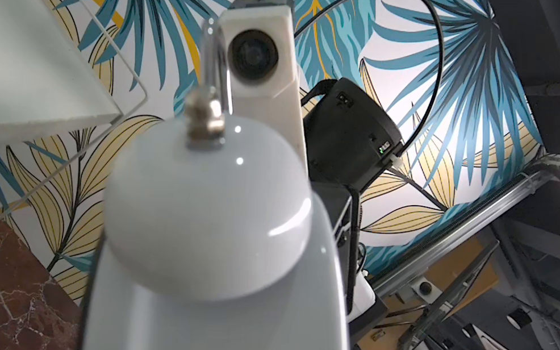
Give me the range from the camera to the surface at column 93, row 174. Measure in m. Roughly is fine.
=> 0.68m.
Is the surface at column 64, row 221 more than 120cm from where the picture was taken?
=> No.
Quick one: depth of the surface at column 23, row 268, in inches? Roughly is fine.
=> 23in.
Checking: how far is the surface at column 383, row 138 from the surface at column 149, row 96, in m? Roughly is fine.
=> 0.54m.
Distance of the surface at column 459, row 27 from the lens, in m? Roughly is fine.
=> 0.81m.
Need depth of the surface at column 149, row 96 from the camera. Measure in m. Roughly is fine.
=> 0.69m.
